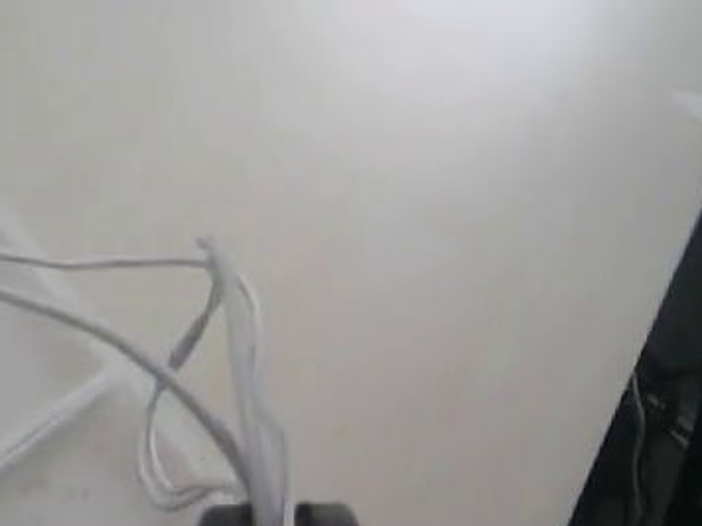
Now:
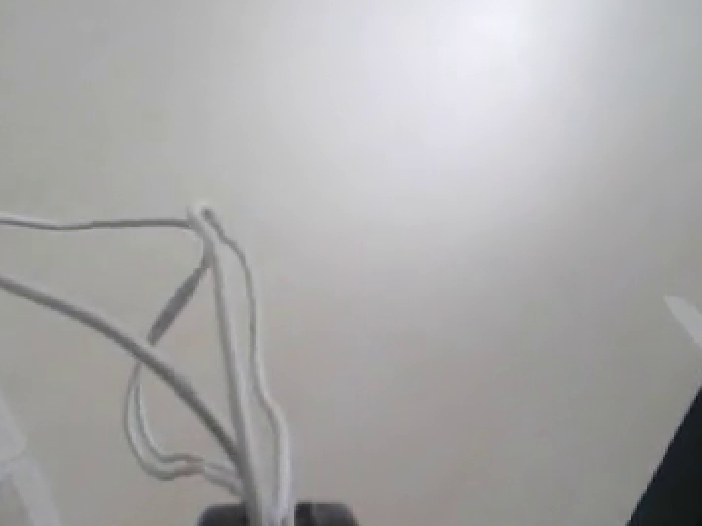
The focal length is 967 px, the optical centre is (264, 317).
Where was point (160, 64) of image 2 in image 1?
[159, 30]
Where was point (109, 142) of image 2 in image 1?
[134, 108]
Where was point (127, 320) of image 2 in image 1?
[182, 244]
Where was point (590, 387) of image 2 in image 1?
[607, 195]
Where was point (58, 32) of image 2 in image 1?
[71, 32]
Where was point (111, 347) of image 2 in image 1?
[175, 268]
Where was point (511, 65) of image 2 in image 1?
out of view
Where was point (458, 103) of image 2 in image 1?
out of view
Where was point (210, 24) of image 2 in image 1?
out of view
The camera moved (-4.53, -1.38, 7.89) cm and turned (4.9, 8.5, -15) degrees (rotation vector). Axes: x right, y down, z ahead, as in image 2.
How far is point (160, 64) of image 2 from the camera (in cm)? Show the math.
Match in image 1: (159, 30)
Lens distortion: small
With the camera's turn undone = (159, 30) rotated by (-4.9, -8.5, 15) degrees = (84, 76)
Shift in x = 84 - 160 = -76 px
Pixels from centre = 84 - 264 = -180 px
Depth = (focal length * move right - pixels from centre * move ahead) / shift = (967 * (-4.53) - (-180) * 7.89) / (-76) = (-4380.51 - (-1420.2)) / (-76) = -2960.31 / (-76) = 39.0 cm
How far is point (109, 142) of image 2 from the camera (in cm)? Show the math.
Match in image 1: (134, 108)
Lens distortion: small
With the camera's turn undone = (134, 108) rotated by (-4.9, -8.5, 15) degrees = (38, 142)
Shift in x = 38 - 109 = -71 px
Pixels from centre = 38 - 264 = -226 px
Depth = (focal length * move right - pixels from centre * move ahead) / shift = (967 * (-4.53) - (-226) * 7.89) / (-71) = (-4380.51 - (-1783.14)) / (-71) = -2597.37 / (-71) = 36.6 cm
